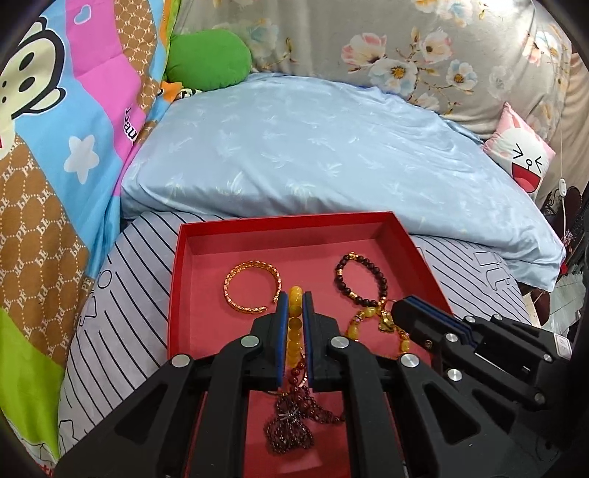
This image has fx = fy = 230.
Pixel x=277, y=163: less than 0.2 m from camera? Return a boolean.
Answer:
False
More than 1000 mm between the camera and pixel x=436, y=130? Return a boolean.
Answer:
False
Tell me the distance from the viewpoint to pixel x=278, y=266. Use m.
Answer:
Roughly 0.239 m.
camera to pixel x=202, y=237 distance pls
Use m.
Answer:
Its depth is about 0.218 m.
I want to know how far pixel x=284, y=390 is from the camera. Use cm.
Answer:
Pixel x=284, y=390 sits about 15.5 cm away.
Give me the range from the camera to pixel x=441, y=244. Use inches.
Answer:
11.6 in or so.
